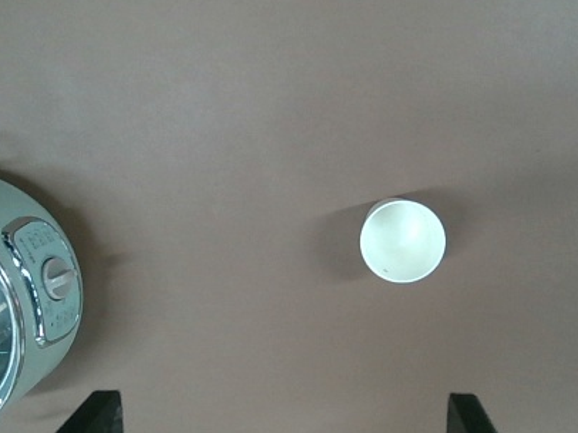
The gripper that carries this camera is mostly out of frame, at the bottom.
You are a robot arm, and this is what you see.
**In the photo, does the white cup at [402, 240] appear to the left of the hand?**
no

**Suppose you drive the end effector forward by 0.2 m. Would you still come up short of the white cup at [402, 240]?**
yes

